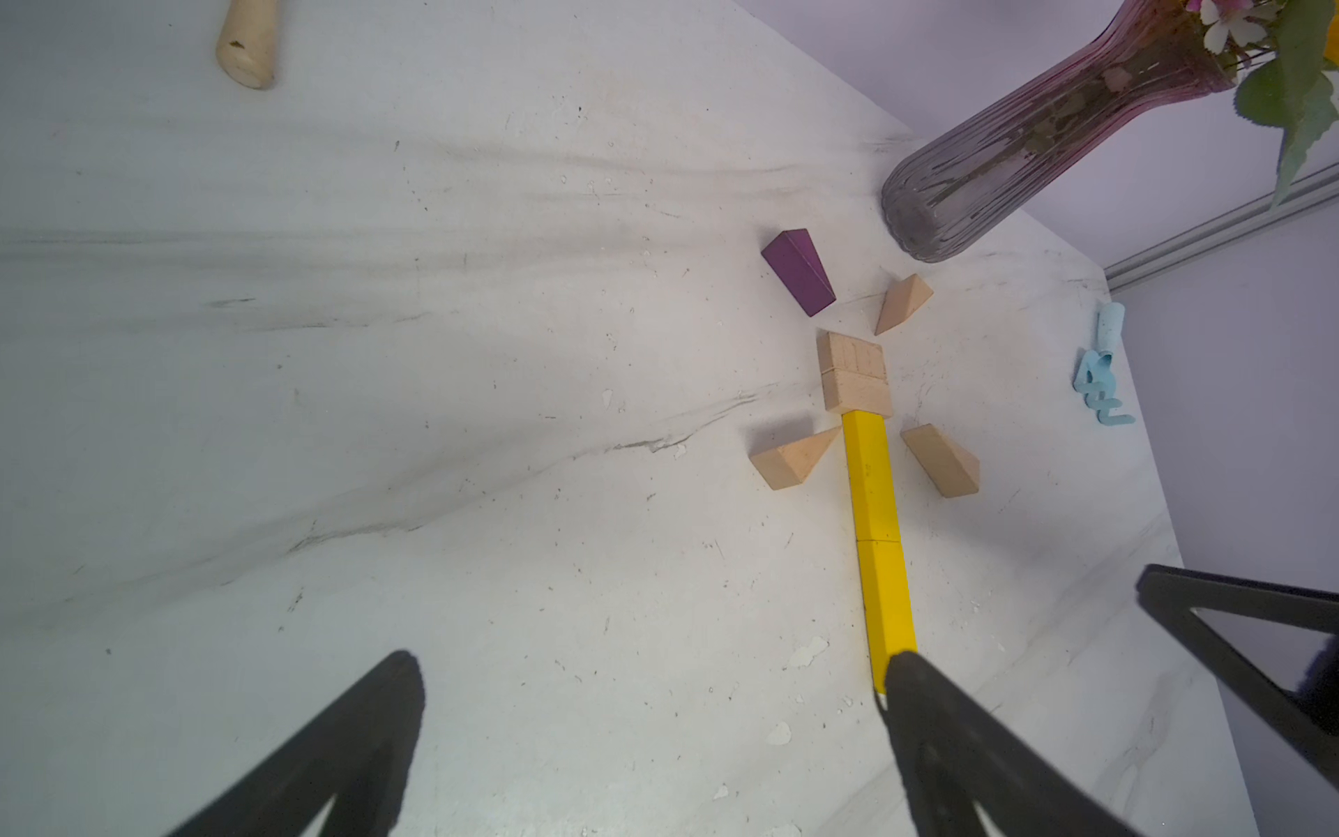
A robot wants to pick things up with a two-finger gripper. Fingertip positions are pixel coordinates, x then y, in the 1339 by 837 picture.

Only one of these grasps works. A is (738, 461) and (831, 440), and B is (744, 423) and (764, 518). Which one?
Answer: A

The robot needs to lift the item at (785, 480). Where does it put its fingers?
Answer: [[780, 428], [802, 492]]

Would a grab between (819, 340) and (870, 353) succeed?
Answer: No

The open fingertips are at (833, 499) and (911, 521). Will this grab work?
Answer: Yes

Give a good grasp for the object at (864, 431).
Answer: [[830, 465], [902, 465]]

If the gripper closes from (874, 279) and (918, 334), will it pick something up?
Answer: Yes

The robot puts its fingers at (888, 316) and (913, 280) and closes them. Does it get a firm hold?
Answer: No

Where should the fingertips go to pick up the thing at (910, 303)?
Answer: [[881, 292], [907, 328]]

